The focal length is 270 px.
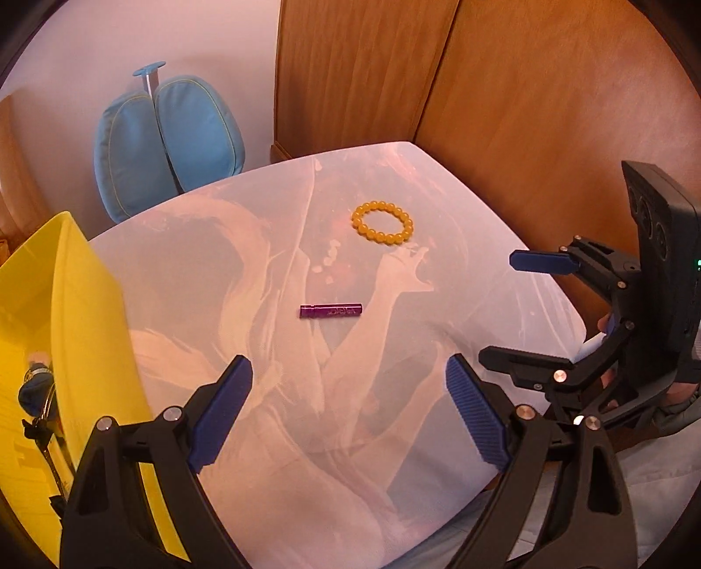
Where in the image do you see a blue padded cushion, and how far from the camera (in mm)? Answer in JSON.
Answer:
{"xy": [169, 136], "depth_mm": 509}

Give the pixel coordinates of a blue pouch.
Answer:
(37, 388)

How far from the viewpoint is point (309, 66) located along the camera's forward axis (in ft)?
2.07

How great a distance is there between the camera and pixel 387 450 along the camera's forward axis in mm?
195

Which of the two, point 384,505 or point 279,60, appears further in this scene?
point 279,60

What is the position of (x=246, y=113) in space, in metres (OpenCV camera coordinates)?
(-0.420, -0.723, 0.891)

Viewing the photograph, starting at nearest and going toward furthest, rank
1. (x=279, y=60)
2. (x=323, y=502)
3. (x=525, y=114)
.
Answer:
(x=323, y=502) → (x=525, y=114) → (x=279, y=60)

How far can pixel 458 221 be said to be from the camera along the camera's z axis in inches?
14.44

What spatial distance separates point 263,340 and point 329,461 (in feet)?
0.40

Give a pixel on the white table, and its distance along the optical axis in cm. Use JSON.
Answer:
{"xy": [246, 280], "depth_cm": 26.2}

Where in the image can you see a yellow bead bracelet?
(382,221)

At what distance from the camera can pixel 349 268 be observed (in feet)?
0.95

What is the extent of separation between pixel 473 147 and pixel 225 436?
531mm

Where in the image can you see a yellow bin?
(83, 307)

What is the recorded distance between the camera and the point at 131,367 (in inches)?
7.13

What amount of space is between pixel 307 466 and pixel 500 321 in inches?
10.20

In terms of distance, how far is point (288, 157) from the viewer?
101.8 centimetres

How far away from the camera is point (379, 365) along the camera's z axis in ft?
0.78

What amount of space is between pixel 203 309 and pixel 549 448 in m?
0.28

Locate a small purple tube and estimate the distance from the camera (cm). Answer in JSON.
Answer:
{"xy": [331, 311], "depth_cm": 25.3}

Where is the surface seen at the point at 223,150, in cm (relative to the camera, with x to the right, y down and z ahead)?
(-34.0, -37.2, 61.0)

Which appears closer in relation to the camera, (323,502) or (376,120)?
(323,502)

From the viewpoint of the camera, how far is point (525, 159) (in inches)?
13.17
